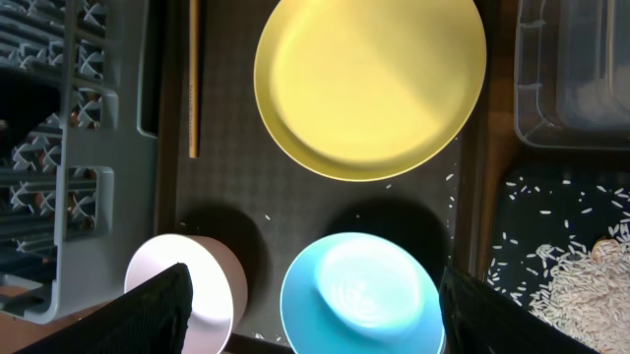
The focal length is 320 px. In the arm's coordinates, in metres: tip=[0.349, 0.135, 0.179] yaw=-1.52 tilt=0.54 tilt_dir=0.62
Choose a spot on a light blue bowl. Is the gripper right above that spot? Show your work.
Light blue bowl: pixel (359, 300)
Where the gripper would land: (381, 221)
Offset right in the picture ≈ -0.018 m
Offset up in the picture ≈ -0.068 m
Picture right, in the arm's axes = (cos(yaw), sin(yaw)) = (cos(-1.52), sin(-1.52)) = (0.051, -0.999)
Picture up, in the arm's axes = (-sin(yaw), cos(yaw)) = (0.999, 0.051)
Move = offset right × picture right + offset up × picture up = -0.018 × (0.051, -0.999) + (-0.068) × (0.999, 0.051) = (-0.069, 0.015) m
Goal = tip + move = (0.349, 0.135) + (-0.069, 0.015) = (0.280, 0.150) m
Distance to move = √((-0.069)² + 0.015²) = 0.071 m
Lined up (within 0.02 m)? 0.071 ≥ 0.02, so no
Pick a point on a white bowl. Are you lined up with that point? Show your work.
White bowl: pixel (162, 252)
Where the gripper would land: (381, 221)
Offset right in the picture ≈ -0.201 m
Offset up in the picture ≈ -0.034 m
Picture right, in the arm's axes = (cos(yaw), sin(yaw)) = (cos(-1.52), sin(-1.52)) = (0.051, -0.999)
Picture up, in the arm's axes = (-sin(yaw), cos(yaw)) = (0.999, 0.051)
Move = offset right × picture right + offset up × picture up = -0.201 × (0.051, -0.999) + (-0.034) × (0.999, 0.051) = (-0.044, 0.199) m
Goal = tip + move = (0.349, 0.135) + (-0.044, 0.199) = (0.305, 0.334) m
Distance to move = √((-0.044)² + 0.199²) = 0.204 m
Lined up (within 0.02 m)? 0.204 ≥ 0.02, so no
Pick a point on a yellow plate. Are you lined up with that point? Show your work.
Yellow plate: pixel (370, 64)
Where the gripper would land: (381, 221)
Offset right in the picture ≈ -0.008 m
Offset up in the picture ≈ 0.134 m
Picture right, in the arm's axes = (cos(yaw), sin(yaw)) = (cos(-1.52), sin(-1.52)) = (0.051, -0.999)
Picture up, in the arm's axes = (-sin(yaw), cos(yaw)) = (0.999, 0.051)
Move = offset right × picture right + offset up × picture up = -0.008 × (0.051, -0.999) + 0.134 × (0.999, 0.051) = (0.133, 0.015) m
Goal = tip + move = (0.349, 0.135) + (0.133, 0.015) = (0.482, 0.150) m
Distance to move = √(0.133² + 0.015²) = 0.134 m
Lined up (within 0.02 m)? 0.134 ≥ 0.02, so no
